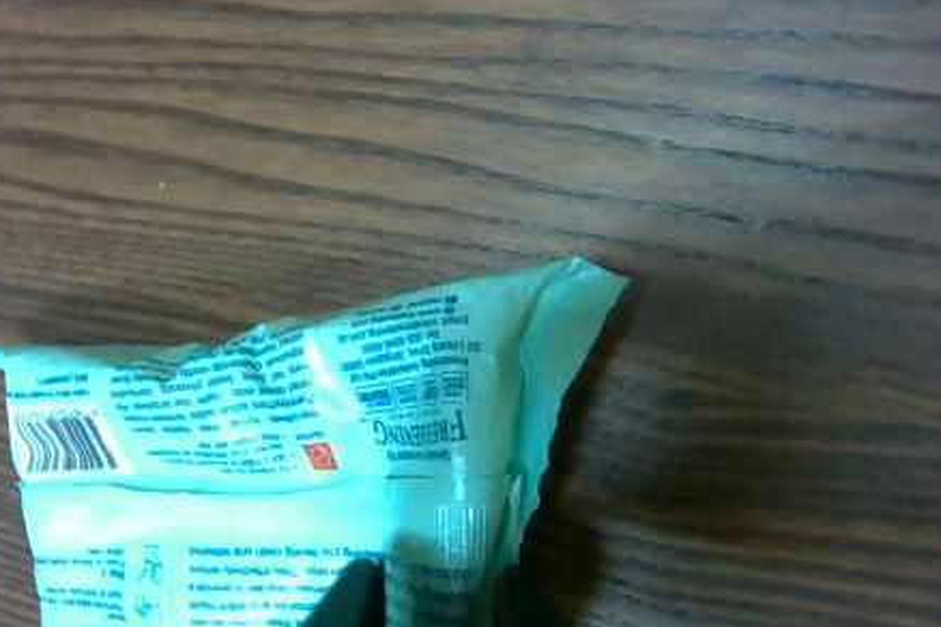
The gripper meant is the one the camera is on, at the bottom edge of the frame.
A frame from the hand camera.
Would the tool's pointing direction hit within 2 inches of the packet at (310, 445)? Answer yes or no.
yes
How much more forward travel do the fingers need to be level with the packet at (310, 445)?
0.8 inches
